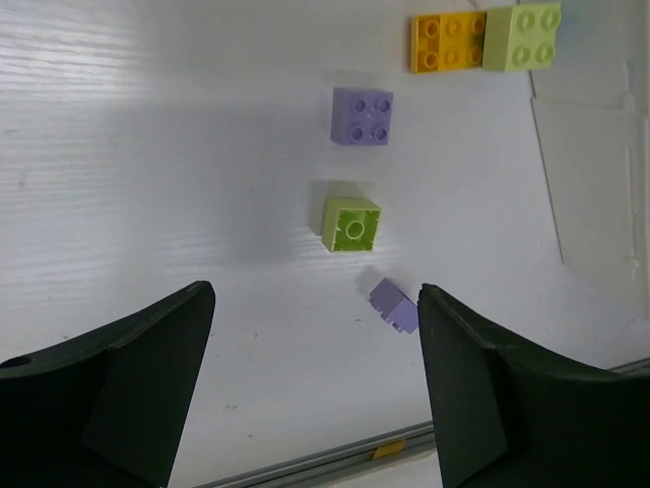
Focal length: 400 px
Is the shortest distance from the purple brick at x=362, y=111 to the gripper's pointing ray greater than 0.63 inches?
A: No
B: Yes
B: Yes

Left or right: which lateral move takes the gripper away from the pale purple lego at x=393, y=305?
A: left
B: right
A: left

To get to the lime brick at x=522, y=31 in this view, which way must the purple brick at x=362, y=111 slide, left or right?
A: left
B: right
B: right

